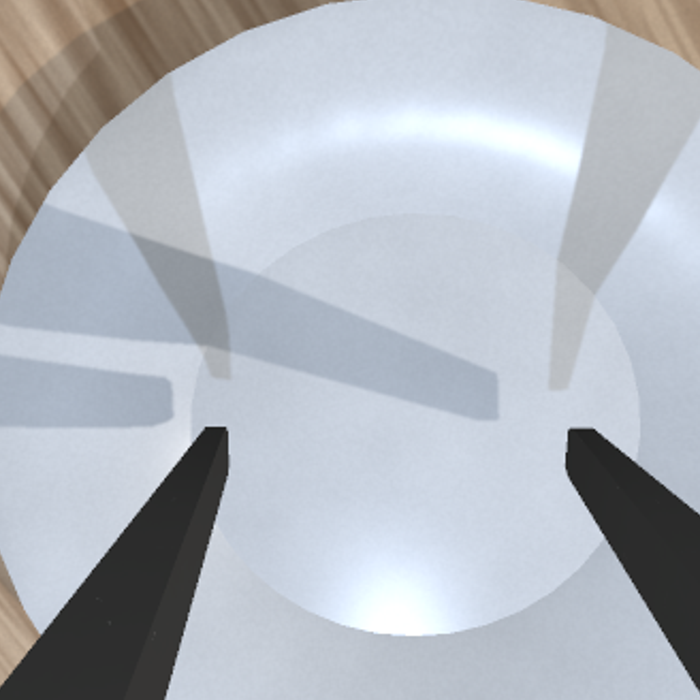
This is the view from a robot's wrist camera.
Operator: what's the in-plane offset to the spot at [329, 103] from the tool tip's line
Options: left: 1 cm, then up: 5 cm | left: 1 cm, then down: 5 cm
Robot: left: 1 cm, then up: 5 cm
